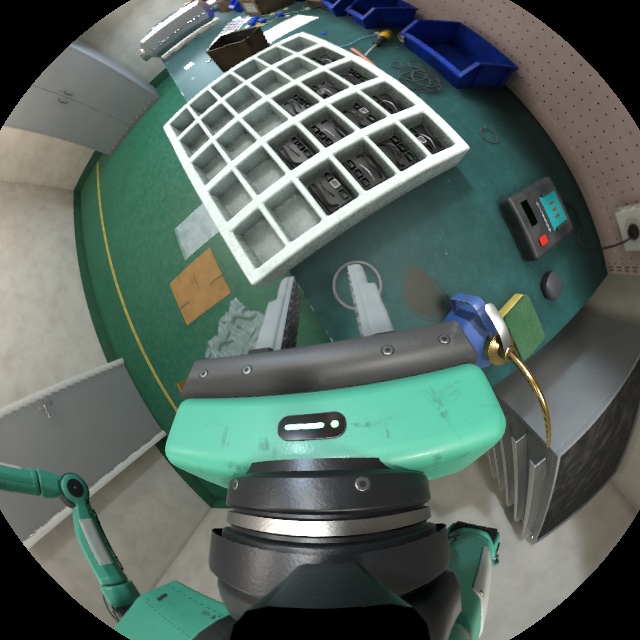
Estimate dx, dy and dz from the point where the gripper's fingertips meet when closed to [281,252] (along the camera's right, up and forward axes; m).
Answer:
(-0.050, 0.056, 0.105)

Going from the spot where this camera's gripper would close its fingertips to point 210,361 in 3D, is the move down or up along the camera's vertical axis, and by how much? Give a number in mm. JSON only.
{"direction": "down", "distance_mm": 45}

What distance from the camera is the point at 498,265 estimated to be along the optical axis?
0.891 ft

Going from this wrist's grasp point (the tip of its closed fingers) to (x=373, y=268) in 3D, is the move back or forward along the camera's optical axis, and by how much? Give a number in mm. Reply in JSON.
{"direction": "forward", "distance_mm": 143}

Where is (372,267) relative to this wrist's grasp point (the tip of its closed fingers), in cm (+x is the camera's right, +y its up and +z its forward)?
(7.2, 4.7, 14.3)

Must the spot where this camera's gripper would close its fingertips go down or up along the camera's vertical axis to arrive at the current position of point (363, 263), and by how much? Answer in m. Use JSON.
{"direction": "up", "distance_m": 0.052}

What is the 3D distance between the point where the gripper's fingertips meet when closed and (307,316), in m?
1.061

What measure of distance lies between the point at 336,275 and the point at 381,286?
0.218 ft

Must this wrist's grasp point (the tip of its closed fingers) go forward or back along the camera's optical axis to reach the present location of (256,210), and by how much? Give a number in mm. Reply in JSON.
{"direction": "forward", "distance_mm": 103}

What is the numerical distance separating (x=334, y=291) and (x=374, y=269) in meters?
0.066

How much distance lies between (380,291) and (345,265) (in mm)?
62

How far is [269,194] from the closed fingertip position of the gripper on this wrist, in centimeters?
17.9

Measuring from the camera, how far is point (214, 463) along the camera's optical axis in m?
0.051

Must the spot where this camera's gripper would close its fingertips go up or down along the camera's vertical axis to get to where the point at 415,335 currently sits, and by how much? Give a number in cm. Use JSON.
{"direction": "down", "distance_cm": 3.3}

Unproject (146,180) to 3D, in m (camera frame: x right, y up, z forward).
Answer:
(-1.517, 1.220, 1.271)

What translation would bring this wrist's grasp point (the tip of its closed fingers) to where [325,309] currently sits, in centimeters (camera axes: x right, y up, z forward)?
(0.6, -1.2, 17.0)

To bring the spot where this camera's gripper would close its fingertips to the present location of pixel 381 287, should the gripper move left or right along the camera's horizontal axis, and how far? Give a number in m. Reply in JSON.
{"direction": "right", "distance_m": 0.085}

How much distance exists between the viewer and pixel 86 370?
125.3 cm

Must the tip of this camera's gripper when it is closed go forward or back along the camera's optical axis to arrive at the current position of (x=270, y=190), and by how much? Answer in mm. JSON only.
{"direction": "forward", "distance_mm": 93}

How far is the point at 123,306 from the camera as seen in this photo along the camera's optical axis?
4.958 ft
